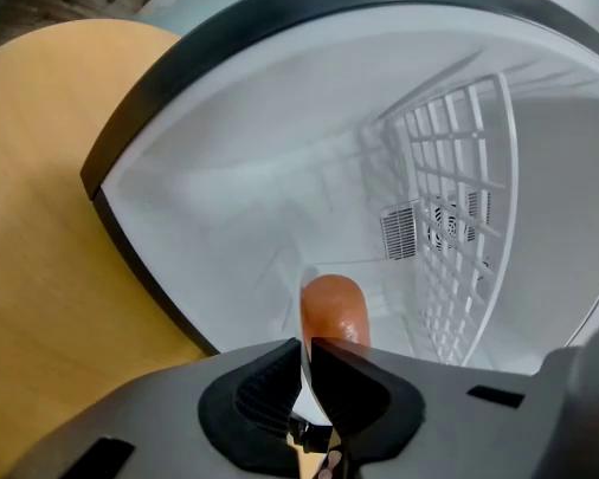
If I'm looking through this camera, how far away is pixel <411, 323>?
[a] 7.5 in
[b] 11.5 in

[b] 11.5 in

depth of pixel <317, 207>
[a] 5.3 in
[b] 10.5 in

[b] 10.5 in

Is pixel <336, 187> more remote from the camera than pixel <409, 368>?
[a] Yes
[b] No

[a] Yes

